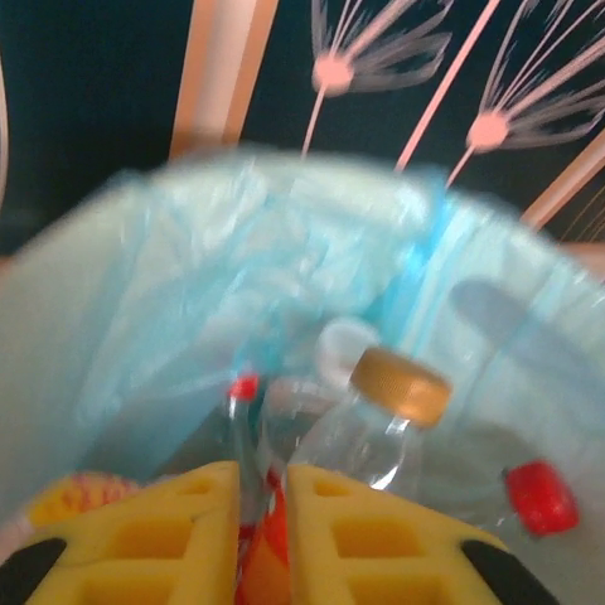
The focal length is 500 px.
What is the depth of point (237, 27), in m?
0.258
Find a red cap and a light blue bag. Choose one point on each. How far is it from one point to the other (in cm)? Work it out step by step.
Red cap: at (541, 498), depth: about 21.6 cm
Light blue bag: at (199, 271), depth: about 20.1 cm
Difference in the image plane: about 17.7 cm
Depth difference = 21.6 - 20.1 = 1.5 cm
Straight-line distance = sqrt(difference in the image plane^2 + depth difference^2) = sqrt(17.7^2 + 1.5^2) = 17.8 cm
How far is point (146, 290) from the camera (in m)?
0.183
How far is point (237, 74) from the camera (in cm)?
28.0
